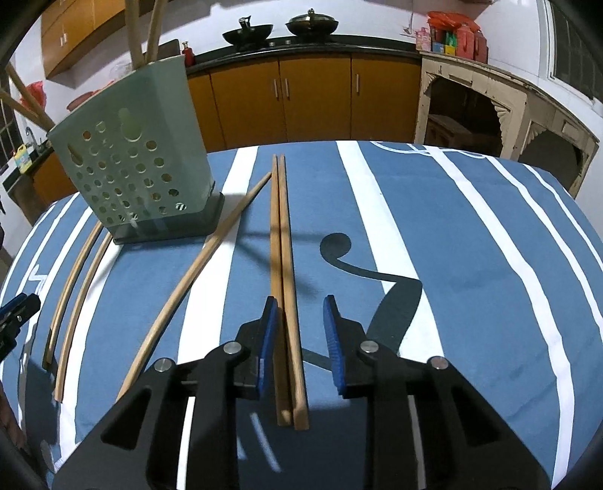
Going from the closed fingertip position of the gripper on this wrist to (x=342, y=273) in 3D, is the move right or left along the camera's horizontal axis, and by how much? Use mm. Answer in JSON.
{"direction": "right", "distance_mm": 27}

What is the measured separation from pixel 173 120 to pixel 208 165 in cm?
6.9

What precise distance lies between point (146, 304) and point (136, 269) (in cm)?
4.3

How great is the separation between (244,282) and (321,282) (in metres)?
0.05

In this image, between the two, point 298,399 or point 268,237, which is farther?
point 268,237

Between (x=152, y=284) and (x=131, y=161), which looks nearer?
(x=131, y=161)

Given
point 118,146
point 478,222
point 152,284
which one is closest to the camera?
point 118,146

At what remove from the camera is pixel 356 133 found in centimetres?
127.5

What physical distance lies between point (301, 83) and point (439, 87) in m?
0.79

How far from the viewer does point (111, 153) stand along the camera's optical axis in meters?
0.12

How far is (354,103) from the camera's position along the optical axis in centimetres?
112.3

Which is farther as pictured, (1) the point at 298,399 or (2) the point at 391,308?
(2) the point at 391,308

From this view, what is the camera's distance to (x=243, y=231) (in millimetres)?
190

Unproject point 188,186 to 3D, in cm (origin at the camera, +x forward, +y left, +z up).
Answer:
(15.7, 8.5, 4.4)

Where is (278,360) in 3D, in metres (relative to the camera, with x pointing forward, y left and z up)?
(0.117, 0.012, -0.064)

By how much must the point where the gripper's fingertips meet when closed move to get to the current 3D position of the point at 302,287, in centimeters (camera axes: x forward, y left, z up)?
(2.2, 0.0, 0.8)

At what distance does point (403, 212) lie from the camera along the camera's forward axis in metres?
0.19

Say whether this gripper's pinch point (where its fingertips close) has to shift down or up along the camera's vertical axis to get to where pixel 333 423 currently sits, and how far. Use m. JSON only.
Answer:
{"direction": "down", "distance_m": 0.055}

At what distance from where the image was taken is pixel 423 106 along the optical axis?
1.01 meters

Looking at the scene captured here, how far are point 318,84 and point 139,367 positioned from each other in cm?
134.3

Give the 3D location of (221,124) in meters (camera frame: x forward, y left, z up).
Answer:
(1.191, 0.472, 0.715)

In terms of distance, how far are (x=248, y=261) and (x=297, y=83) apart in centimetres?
123.3

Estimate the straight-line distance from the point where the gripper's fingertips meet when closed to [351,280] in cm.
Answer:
4.2

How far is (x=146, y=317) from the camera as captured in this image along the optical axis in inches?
5.42

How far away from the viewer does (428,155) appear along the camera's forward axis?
0.884 feet

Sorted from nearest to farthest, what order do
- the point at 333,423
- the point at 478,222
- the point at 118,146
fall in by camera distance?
the point at 333,423 < the point at 118,146 < the point at 478,222

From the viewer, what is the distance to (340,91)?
1.07 metres
